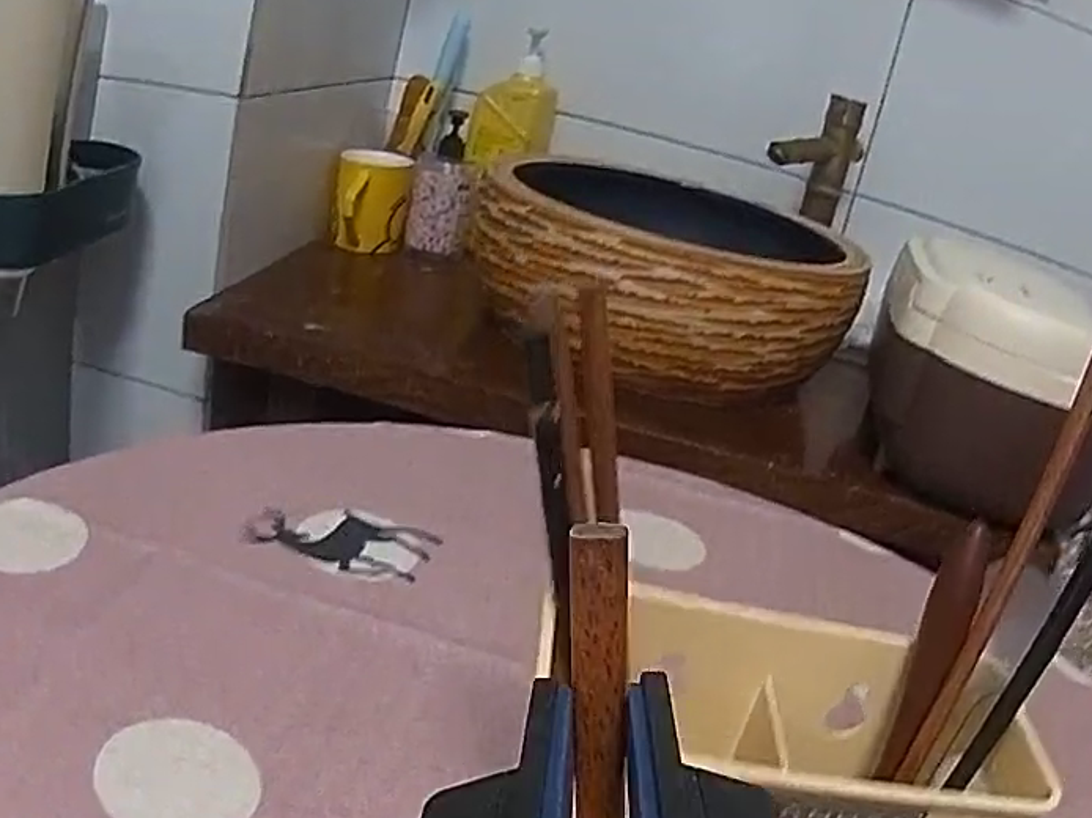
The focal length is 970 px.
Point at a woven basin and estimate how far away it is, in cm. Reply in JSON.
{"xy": [724, 294], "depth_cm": 76.4}
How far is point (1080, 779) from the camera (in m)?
0.478
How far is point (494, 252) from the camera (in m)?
0.846
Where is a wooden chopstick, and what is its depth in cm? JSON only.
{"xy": [601, 571], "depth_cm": 11.5}
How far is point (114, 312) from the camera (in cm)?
86.9
